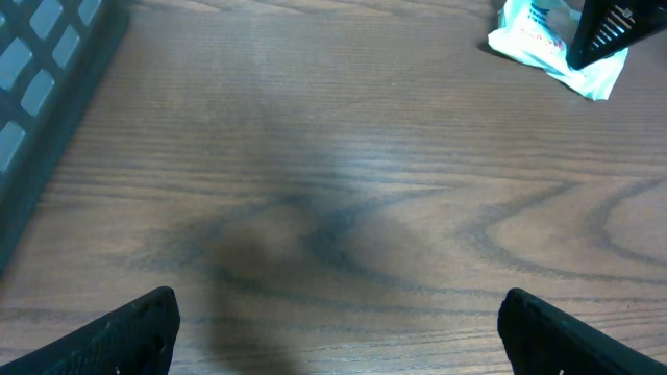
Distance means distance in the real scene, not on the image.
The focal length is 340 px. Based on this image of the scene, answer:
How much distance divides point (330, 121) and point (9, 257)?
21.5 cm

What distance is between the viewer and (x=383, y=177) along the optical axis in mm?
247

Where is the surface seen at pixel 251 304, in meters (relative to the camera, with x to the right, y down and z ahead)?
(-0.050, 0.069, 0.201)

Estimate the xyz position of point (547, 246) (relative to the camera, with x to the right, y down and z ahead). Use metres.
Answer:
(0.154, 0.042, 0.244)

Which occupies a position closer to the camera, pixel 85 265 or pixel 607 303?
pixel 85 265

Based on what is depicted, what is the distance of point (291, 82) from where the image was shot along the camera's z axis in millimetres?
269

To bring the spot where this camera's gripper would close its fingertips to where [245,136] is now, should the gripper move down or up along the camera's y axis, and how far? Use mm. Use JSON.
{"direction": "up", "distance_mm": 71}

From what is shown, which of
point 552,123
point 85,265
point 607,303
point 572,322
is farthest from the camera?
point 552,123

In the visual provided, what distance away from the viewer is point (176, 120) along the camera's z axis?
0.242 meters

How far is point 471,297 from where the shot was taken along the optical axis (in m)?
0.222

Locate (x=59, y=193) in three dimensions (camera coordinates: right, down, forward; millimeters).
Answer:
(-173, 3, 210)

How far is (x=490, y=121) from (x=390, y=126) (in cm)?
8.8

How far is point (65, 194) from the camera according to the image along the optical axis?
0.690 feet

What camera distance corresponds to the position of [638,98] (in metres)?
0.316

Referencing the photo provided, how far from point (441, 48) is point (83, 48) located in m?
0.284

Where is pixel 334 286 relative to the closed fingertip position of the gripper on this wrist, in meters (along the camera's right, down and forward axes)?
(0.000, 0.028, 0.117)

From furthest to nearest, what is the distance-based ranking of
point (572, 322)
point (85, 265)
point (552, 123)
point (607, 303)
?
point (552, 123)
point (607, 303)
point (85, 265)
point (572, 322)

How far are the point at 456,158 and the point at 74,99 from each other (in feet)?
0.912

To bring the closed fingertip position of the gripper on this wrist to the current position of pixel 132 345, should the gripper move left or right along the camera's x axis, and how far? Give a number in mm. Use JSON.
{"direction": "left", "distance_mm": 48}

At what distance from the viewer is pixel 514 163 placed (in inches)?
10.60

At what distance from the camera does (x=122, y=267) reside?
19.8 centimetres

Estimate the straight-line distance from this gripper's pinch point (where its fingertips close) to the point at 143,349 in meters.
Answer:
0.049

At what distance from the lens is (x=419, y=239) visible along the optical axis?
0.233m

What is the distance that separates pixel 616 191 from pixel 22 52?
0.415m

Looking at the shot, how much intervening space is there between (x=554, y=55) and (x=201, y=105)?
0.310m

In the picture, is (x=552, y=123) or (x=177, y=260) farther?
(x=552, y=123)

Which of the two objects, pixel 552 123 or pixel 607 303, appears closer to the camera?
pixel 607 303
